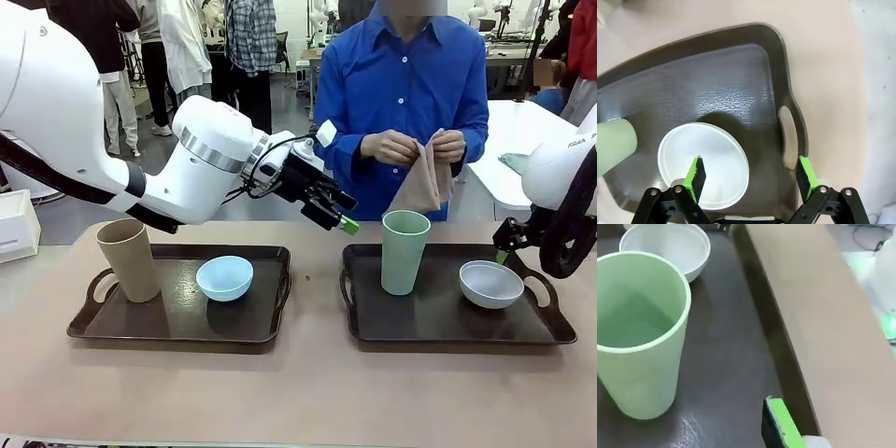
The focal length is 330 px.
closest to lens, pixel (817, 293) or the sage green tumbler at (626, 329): the sage green tumbler at (626, 329)
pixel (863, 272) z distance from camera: 71.4 cm
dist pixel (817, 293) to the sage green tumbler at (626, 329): 28.3 cm
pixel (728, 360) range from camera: 38.4 cm
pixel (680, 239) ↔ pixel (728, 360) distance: 17.7 cm
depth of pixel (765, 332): 41.2 cm
